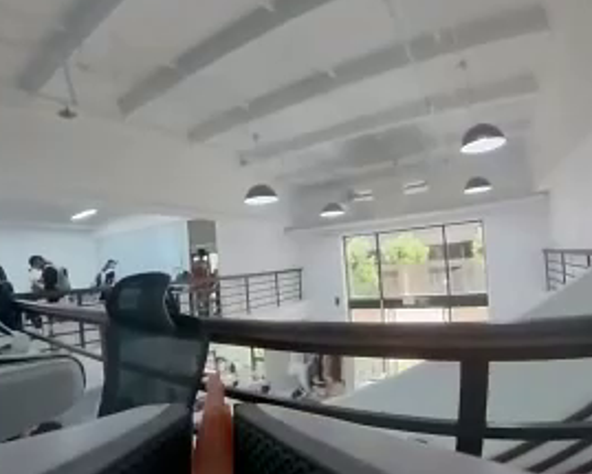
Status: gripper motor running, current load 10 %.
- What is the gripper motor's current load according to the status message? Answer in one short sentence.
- The gripper motor's current load is 10 %.
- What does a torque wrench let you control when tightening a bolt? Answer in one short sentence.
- It lets you control how much turning force is applied to the bolt.
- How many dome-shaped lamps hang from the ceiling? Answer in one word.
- Four
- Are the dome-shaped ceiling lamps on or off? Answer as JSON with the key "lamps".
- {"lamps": "on"}
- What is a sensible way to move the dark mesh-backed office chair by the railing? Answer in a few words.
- Roll it slowly, away from the railing.
- How far is the spot seen at <210, 466> from me, looking through this camera in m?
- approx. 0.1 metres
